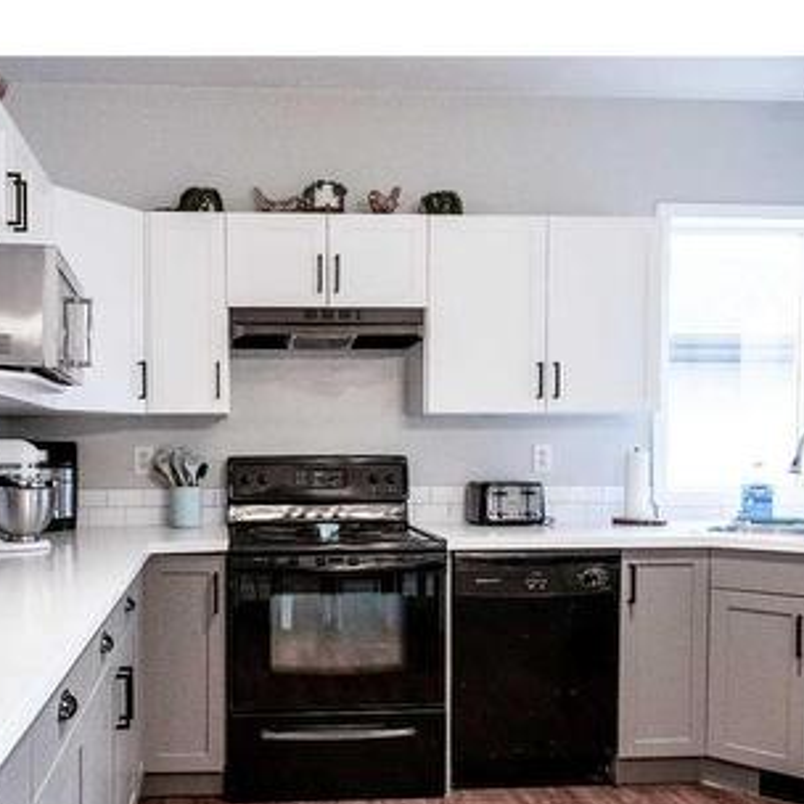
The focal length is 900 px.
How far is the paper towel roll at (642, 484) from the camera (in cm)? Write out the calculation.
Opposite edges: (633, 446), (642, 522)
True size ≈ 28.9 cm
Size in the image = sqrt((642 - 633)^2 + (522 - 446)^2) = 77 px
Depth = focal length * true size / size in the image = 900 * 28.9 / 77 = 337.8 cm
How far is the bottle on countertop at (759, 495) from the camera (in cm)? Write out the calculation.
Opposite edges: (759, 460), (755, 523)
True size ≈ 23.9 cm
Size in the image = sqrt((759 - 755)^2 + (523 - 460)^2) = 63 px
Depth = focal length * true size / size in the image = 900 * 23.9 / 63 = 341.4 cm
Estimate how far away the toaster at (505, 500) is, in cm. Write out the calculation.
Opposite edges: (463, 504), (546, 504)
True size ≈ 31.0 cm
Size in the image = 546 - 463 = 83 px
Depth = focal length * true size / size in the image = 900 * 31.0 / 83 = 336.1 cm
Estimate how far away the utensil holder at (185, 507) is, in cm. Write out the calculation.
Opposite edges: (185, 486), (185, 528)
True size ≈ 15.6 cm
Size in the image = 528 - 486 = 42 px
Depth = focal length * true size / size in the image = 900 * 15.6 / 42 = 334.3 cm
